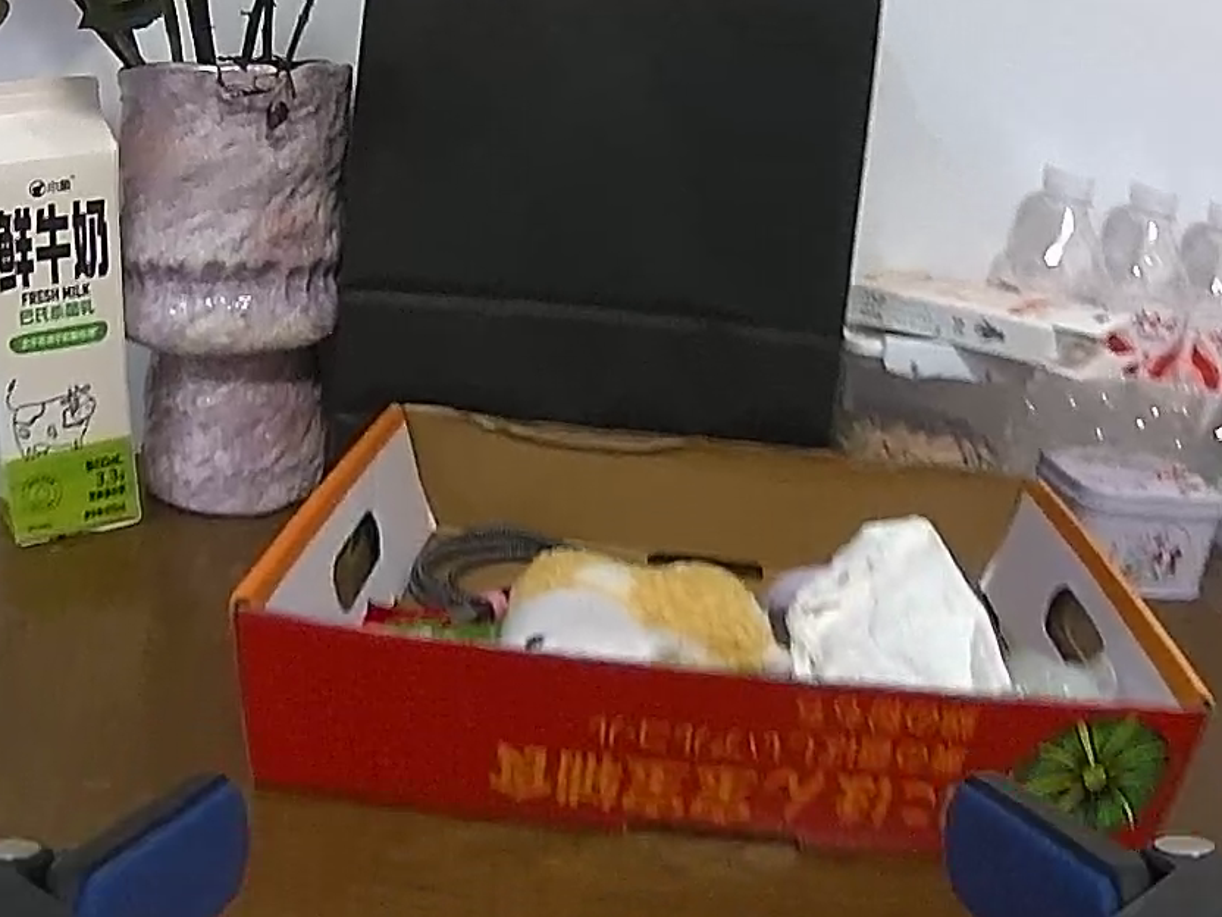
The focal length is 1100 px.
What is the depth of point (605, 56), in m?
0.492
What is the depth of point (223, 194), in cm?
49.3
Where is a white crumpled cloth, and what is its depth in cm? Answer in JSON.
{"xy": [898, 613], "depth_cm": 40.6}
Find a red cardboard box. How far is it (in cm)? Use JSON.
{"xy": [691, 744], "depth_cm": 33.6}
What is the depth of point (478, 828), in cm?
35.3
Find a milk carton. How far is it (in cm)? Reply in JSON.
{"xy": [55, 310], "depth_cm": 48.3}
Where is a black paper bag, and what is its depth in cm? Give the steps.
Location: (604, 180)
Edges: (346, 160), (859, 218)
Size in pixels = √((859 - 346)² + (218 - 160)²) = 516 px
True size ≈ 25.1 cm
Distance = focal length × true size / size in pixels = 1100 × 25.1 / 516 = 53.5 cm
